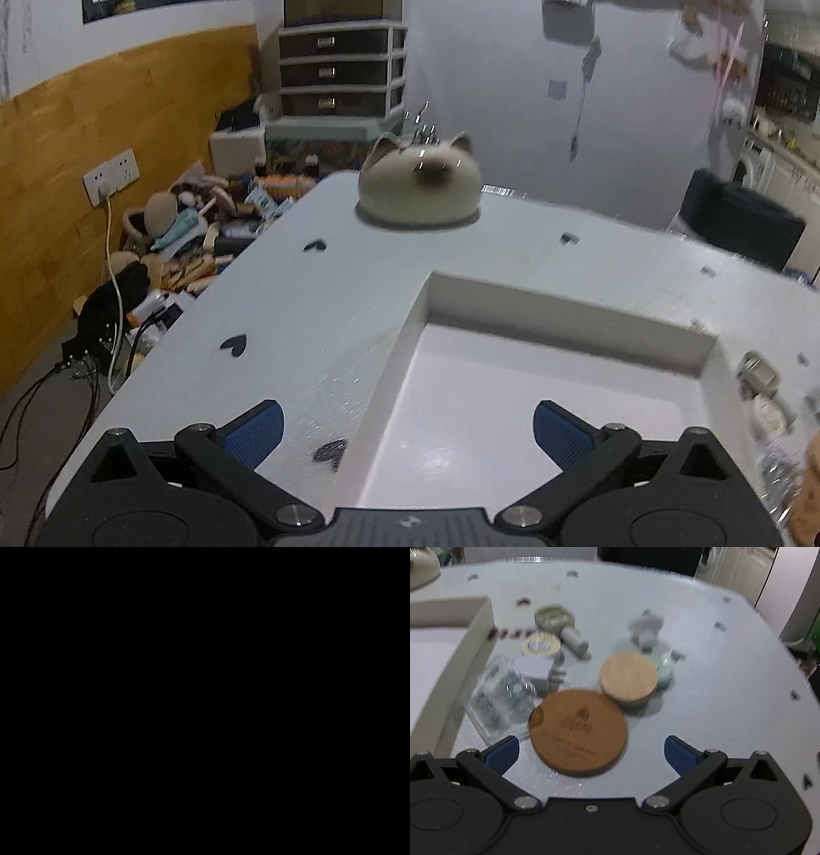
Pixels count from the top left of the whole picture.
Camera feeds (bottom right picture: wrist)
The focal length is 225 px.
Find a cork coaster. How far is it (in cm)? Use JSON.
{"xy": [578, 732], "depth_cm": 21.4}
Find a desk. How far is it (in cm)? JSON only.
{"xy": [724, 659], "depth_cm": 32.9}
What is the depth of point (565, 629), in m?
0.304
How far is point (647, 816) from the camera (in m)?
0.050
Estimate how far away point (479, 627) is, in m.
0.268
